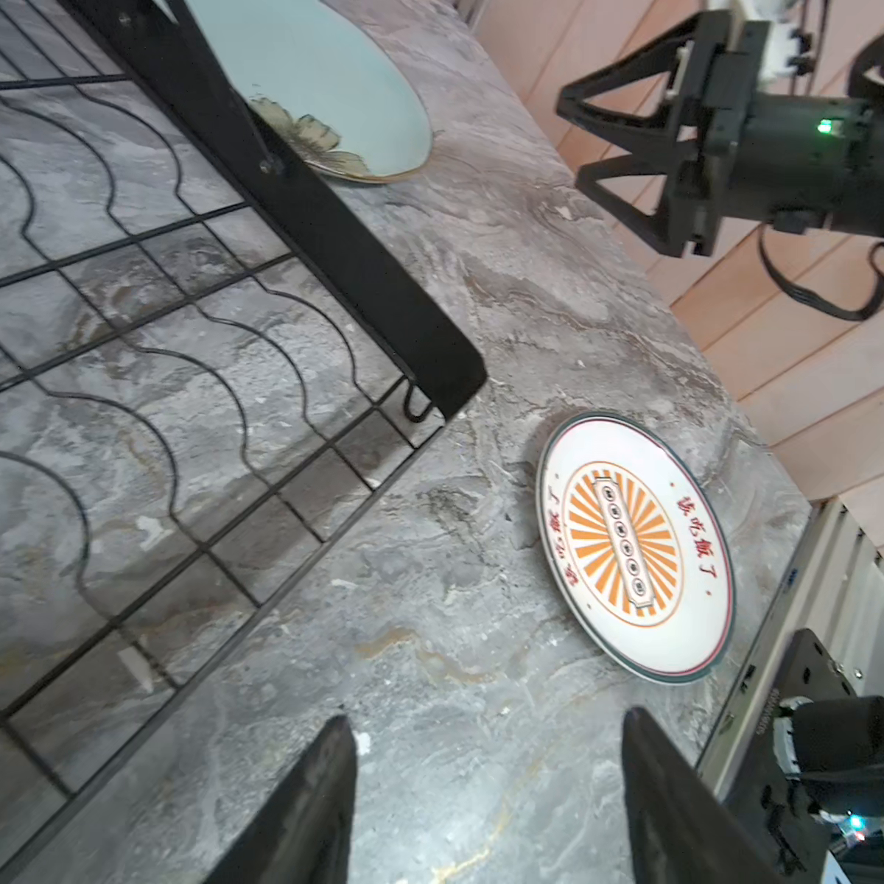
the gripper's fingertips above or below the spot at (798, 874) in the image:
above
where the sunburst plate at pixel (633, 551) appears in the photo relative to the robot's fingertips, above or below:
above
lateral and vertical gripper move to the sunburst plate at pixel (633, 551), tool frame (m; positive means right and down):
[0.106, 0.124]
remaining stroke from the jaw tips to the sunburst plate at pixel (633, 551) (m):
0.220
